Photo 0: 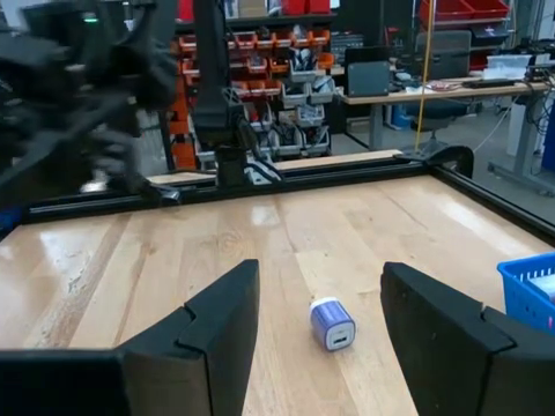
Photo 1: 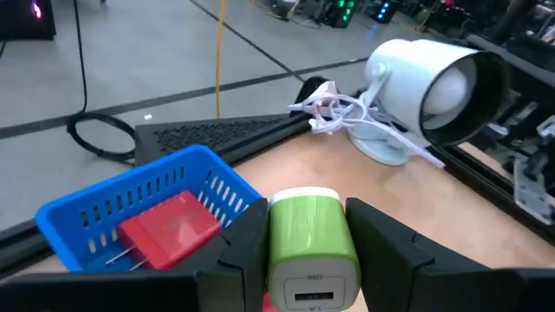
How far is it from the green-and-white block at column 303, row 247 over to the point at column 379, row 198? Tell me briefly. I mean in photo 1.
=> ~287 mm
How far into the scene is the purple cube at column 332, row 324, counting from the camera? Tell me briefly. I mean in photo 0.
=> Approximately 308 mm.
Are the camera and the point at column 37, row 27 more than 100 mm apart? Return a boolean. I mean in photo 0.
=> true
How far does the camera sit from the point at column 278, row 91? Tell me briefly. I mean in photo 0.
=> Maybe 2167 mm.
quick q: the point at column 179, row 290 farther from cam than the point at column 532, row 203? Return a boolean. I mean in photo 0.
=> false
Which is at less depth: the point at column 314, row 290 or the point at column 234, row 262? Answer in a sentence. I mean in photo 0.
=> Pretty sure it's the point at column 314, row 290.
